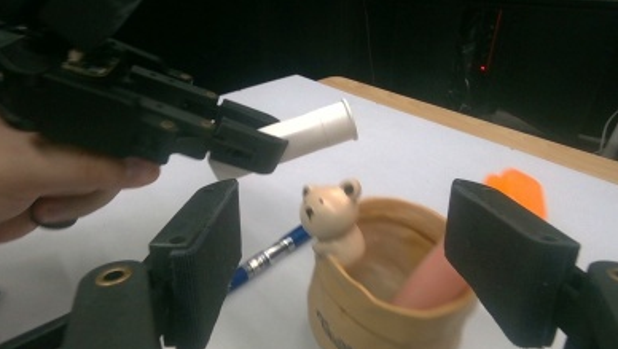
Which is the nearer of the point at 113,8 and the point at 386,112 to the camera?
the point at 113,8

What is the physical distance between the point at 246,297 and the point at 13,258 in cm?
19.0

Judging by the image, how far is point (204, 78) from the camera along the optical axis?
111.8cm

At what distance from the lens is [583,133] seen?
1492 millimetres

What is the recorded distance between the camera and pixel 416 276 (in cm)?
16.4

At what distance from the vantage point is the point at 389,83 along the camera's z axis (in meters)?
1.45

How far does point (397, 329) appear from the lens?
0.14 m

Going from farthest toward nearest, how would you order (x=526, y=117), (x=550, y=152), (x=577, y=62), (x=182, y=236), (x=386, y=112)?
(x=526, y=117) → (x=577, y=62) → (x=386, y=112) → (x=550, y=152) → (x=182, y=236)

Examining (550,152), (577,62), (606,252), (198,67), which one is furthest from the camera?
(577,62)

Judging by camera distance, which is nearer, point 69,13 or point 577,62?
point 69,13

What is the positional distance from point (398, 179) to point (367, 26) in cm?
124.9

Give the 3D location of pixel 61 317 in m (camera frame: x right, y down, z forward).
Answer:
(-0.157, 0.091, 0.215)

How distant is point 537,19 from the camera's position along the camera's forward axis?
1.57 m

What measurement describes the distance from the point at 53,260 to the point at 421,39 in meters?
1.42

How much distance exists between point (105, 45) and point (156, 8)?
900 millimetres

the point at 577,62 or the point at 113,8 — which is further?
the point at 577,62

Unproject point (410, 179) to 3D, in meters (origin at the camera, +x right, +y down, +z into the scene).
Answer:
(0.101, 0.005, 0.348)

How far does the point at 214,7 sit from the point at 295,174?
89.6 cm

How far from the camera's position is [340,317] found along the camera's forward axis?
0.515ft

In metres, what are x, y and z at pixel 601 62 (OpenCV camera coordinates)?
(1.138, -0.434, 1.355)

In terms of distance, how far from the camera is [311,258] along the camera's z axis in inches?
10.17

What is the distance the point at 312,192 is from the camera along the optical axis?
159 millimetres

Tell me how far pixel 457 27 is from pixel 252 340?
1.55 m
